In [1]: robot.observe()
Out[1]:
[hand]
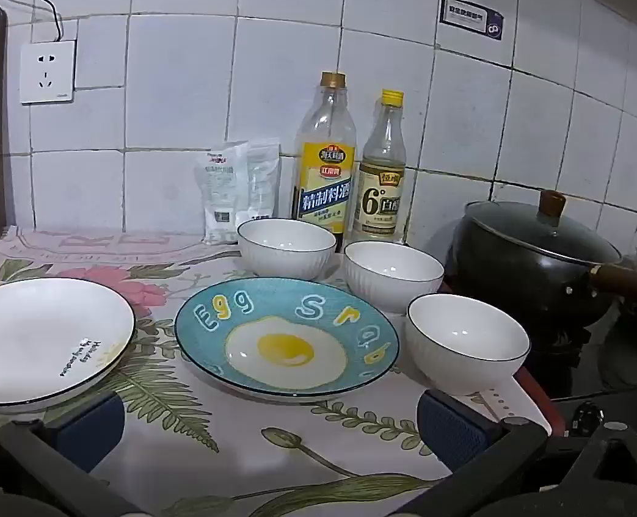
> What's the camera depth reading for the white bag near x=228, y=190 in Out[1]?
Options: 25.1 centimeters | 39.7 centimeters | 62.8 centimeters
62.8 centimeters
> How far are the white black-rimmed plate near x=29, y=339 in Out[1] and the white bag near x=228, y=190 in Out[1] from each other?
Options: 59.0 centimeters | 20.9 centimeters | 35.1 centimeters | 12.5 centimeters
35.1 centimeters
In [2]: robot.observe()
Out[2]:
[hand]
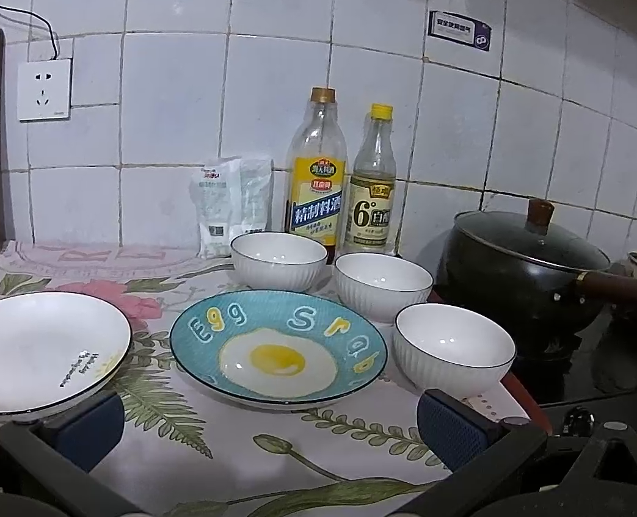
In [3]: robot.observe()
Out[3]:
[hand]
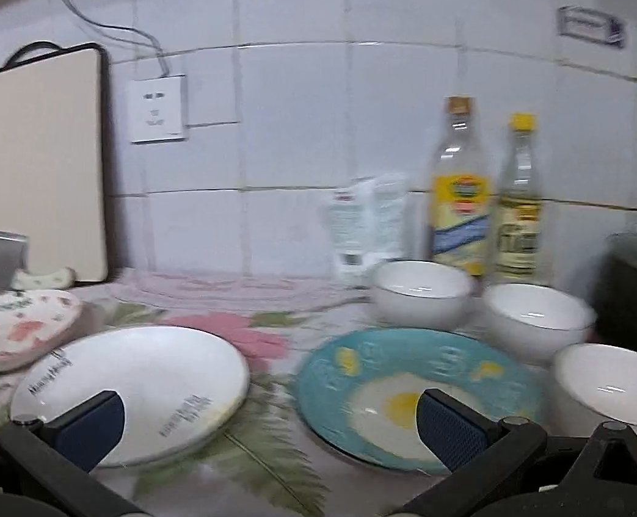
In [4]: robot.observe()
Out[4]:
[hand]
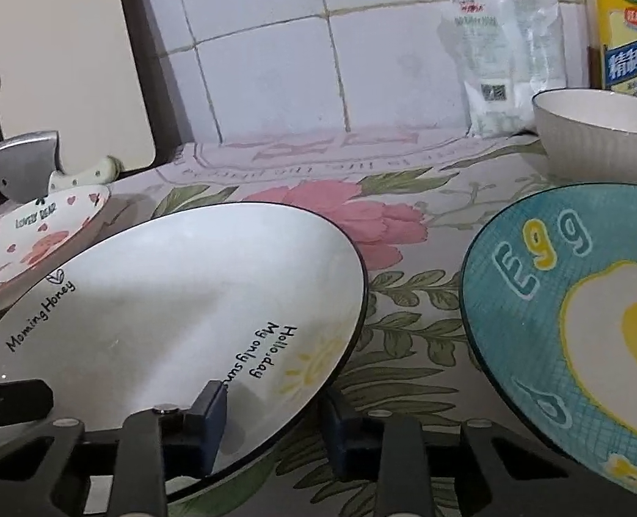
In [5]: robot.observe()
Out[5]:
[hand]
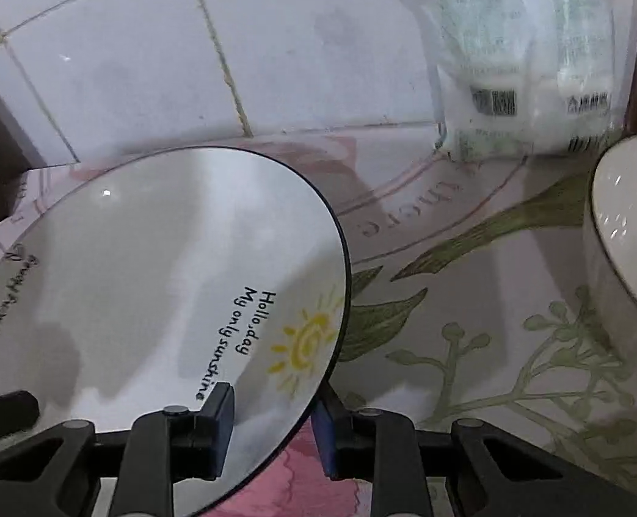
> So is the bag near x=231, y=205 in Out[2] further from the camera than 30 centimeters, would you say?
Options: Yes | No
Yes
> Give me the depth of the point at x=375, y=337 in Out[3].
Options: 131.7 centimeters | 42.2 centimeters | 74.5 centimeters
42.2 centimeters
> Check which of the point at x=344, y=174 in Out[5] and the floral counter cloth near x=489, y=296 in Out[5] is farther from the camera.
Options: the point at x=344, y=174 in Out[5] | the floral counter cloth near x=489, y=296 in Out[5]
the point at x=344, y=174 in Out[5]
